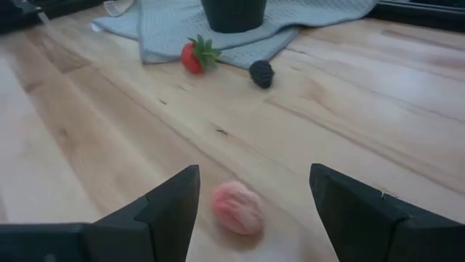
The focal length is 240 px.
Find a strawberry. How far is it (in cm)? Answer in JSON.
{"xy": [199, 55], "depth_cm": 24.7}
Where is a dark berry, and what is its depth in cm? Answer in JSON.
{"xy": [260, 70], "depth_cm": 22.1}
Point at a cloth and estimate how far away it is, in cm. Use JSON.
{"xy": [158, 22], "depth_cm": 38.5}
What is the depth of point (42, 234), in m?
0.04
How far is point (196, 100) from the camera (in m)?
0.23
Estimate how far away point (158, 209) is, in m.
0.07
